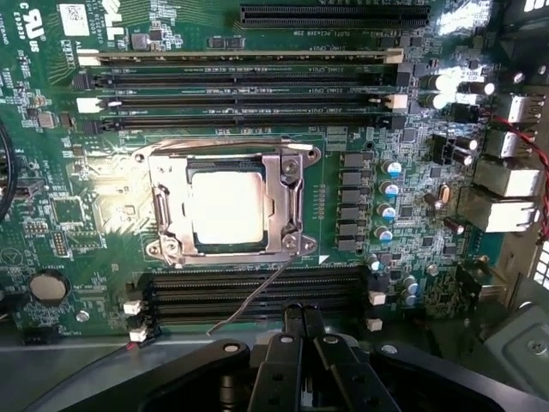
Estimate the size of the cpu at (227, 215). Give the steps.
Actual size: about 4.3 cm
Edge pixels: (226, 171), (229, 244)
Size in the image = sqrt((229 - 226)^2 + (244 - 171)^2) = 73 px
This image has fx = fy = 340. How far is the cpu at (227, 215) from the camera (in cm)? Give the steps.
Distance from the camera = focal length * actual size / size in the image = 340 * 4.3 / 73 = 20.0 cm
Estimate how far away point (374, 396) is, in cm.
7.3
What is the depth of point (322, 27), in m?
0.165
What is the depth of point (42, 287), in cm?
20.4
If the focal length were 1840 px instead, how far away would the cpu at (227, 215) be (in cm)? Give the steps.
Distance from the camera = focal length * actual size / size in the image = 1840 * 4.3 / 73 = 108.4 cm
